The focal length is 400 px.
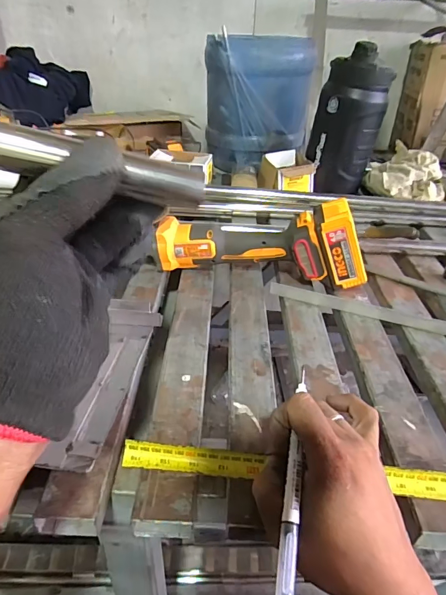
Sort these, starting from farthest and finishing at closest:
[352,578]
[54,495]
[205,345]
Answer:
[205,345] > [54,495] > [352,578]

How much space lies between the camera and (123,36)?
119.1 cm

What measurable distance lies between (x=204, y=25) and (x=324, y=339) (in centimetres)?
112.3

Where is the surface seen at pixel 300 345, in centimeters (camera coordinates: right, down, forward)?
(9.5, 5.9, 49.2)

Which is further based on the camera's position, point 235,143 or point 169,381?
point 235,143

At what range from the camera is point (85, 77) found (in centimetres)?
123.0

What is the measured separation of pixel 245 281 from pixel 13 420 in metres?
0.46

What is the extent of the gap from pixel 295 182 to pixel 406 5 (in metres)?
0.78

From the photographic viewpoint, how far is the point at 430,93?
1.05m

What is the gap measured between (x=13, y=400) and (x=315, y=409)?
19.9 cm

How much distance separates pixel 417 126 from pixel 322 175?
44.3cm

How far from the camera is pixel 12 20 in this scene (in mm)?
1143

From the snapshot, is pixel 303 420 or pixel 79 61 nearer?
pixel 303 420

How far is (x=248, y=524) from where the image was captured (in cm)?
31.8

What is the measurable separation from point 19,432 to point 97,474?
0.614 ft

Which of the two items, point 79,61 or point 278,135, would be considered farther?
point 79,61

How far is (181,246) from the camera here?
0.58 m

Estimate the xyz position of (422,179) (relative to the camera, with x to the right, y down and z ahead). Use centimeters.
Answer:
(43.4, -25.6, 87.4)

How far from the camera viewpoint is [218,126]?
987 mm

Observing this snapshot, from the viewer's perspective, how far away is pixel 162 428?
38.3 cm

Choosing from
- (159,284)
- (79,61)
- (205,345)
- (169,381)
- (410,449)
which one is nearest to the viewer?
(410,449)

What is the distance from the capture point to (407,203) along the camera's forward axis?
81.4cm

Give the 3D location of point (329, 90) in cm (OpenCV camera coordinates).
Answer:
(21.8, -42.6, 82.6)
